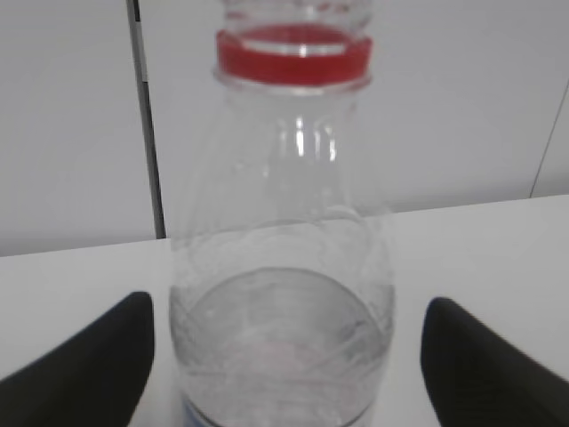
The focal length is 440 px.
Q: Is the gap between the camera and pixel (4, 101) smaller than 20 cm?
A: No
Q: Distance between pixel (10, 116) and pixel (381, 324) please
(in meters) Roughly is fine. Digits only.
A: 0.31
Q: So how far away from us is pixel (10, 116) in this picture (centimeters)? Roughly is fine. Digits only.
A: 33
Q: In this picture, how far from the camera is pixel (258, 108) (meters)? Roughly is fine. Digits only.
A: 0.37
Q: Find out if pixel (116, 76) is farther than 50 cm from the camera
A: No
